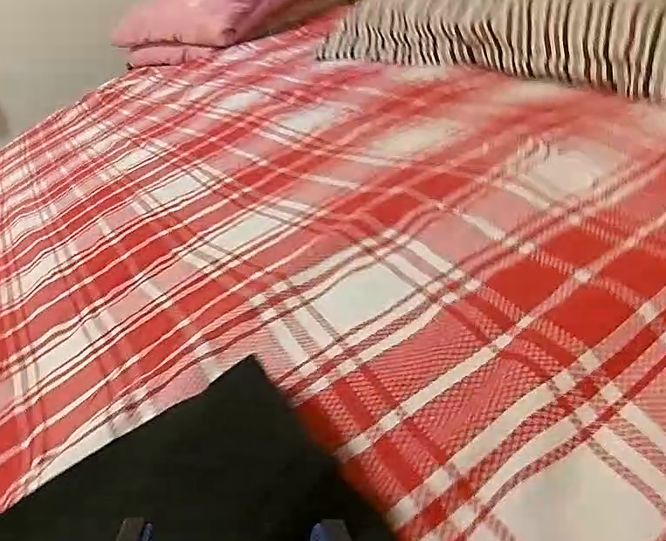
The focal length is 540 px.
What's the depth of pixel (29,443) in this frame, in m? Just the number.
0.269

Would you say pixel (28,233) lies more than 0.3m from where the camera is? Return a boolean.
true

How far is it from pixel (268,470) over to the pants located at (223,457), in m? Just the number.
0.021

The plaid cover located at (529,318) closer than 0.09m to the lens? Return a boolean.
false

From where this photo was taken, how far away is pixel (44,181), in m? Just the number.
0.722

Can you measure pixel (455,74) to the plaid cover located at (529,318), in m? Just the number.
0.434

